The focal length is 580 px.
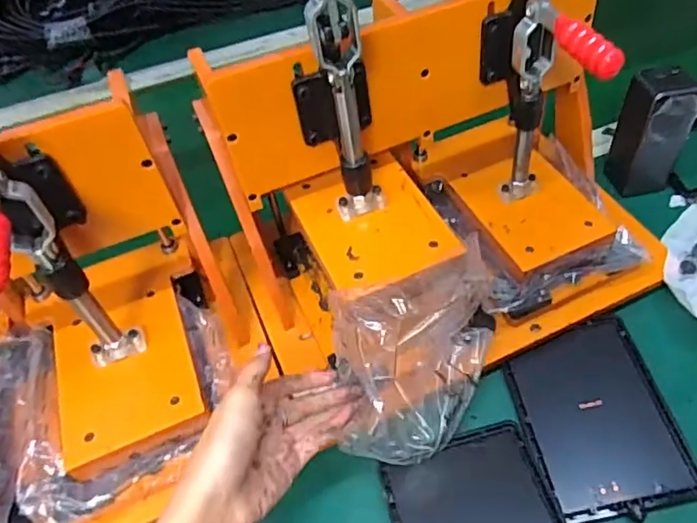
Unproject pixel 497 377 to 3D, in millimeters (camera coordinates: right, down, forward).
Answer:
(129, 100, 496)

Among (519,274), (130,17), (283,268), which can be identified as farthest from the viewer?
(130,17)

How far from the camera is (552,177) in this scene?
1.816 feet

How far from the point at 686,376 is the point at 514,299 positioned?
160 millimetres

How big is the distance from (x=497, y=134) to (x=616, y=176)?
0.14 meters

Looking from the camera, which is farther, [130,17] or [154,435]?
[130,17]

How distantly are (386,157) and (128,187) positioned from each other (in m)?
0.21

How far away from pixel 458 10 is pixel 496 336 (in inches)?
10.60

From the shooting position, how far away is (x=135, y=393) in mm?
473

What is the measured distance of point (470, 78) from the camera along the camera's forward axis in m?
0.48

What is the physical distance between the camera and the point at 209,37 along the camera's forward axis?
3.300 ft

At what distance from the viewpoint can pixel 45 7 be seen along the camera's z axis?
100.6 cm

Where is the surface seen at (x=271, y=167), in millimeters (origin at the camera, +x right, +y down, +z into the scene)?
(-59, -74, 462)

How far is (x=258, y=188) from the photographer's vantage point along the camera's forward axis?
470mm

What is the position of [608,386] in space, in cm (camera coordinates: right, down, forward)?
(21.9, 10.5, 47.7)

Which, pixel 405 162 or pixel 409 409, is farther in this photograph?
pixel 405 162

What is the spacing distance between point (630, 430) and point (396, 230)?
246mm

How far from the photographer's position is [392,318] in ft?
1.29

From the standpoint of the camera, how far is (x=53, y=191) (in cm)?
40.4

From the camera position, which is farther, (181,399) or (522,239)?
(522,239)

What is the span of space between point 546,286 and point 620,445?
142 mm

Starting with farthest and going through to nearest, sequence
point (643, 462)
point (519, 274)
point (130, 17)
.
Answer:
point (130, 17) > point (519, 274) > point (643, 462)

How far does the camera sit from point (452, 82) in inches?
18.70
